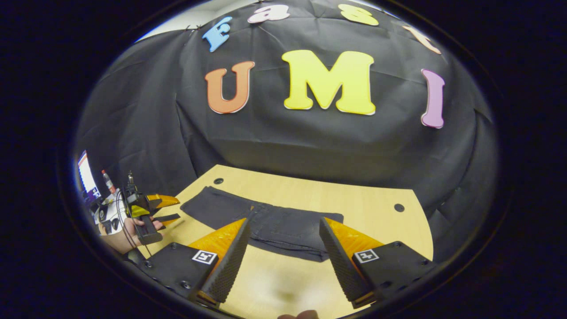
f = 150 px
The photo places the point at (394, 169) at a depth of 49.5 centimetres.
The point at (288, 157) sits 63.1 centimetres from the camera.
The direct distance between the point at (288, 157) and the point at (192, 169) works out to 68.3 centimetres.
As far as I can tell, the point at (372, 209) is 43.5 centimetres from the camera.
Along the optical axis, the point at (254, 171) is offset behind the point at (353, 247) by 66.5 centimetres.
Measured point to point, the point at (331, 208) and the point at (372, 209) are 16.3 centimetres apart.
